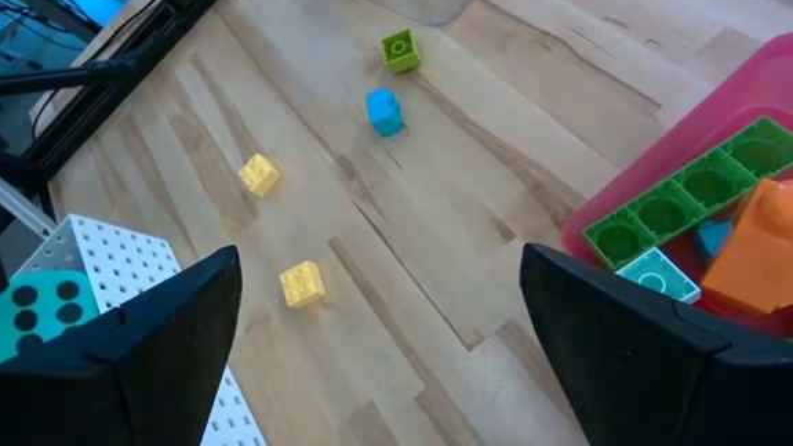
Would pulling the teal die at 25,315 to the left bring it closer to the centre of the photo?
Answer: no
If paper is unrolled rightward across the image from beyond both, which of the teal die at 25,315 or the green block at 402,58 vanishes under it first?
Answer: the teal die
